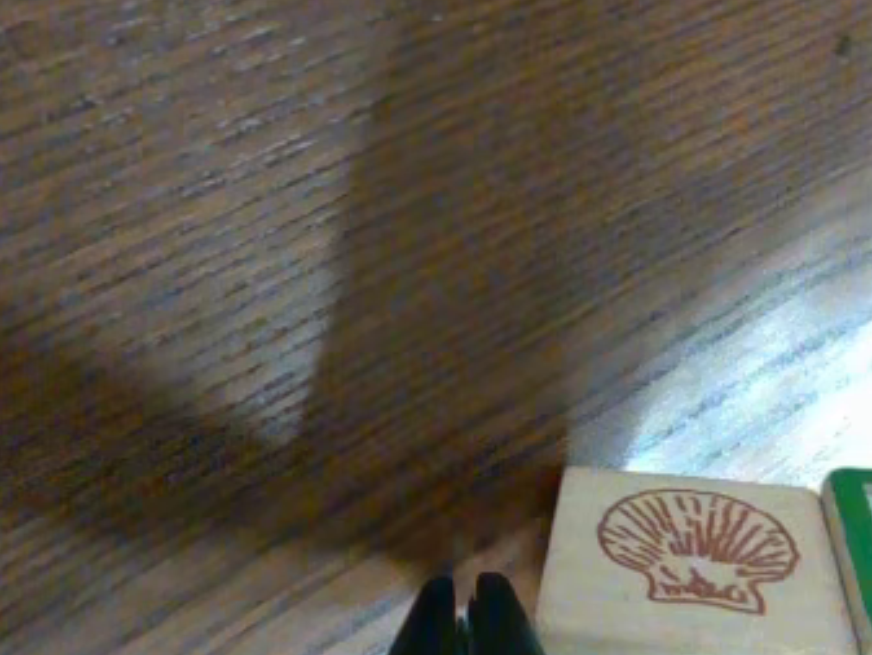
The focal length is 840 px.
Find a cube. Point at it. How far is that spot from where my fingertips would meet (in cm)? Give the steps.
Where the fingertips would meet: pixel (466, 621), depth ≈ 9.5 cm
Cube: pixel (694, 630), depth ≈ 8.1 cm
Forward = object depth - fingertip depth = 8.1 - 9.5 = -1.4 cm
Right of the fingertips ≈ 2.2 cm
Down from the fingertips ≈ -0.4 cm
Distance = √(forward² + right² + down²) = √((-1.4)² + 2.2² + (-0.4)²) = 2.6 cm
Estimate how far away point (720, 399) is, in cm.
12.2
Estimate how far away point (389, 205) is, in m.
0.083
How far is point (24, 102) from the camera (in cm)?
6.4
